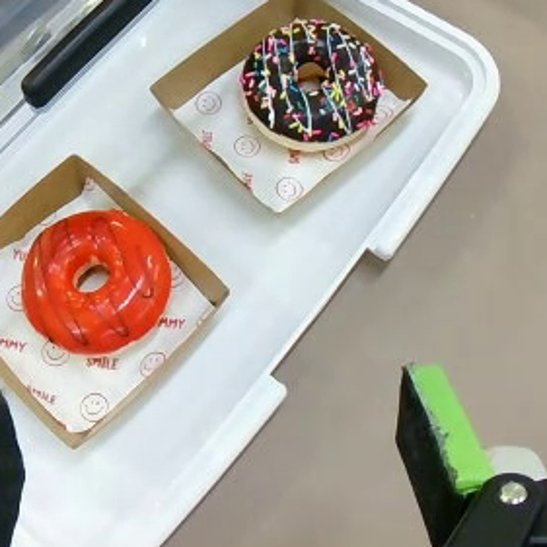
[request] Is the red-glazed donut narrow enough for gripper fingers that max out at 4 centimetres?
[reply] No.
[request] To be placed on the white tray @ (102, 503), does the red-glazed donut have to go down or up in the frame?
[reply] Down.
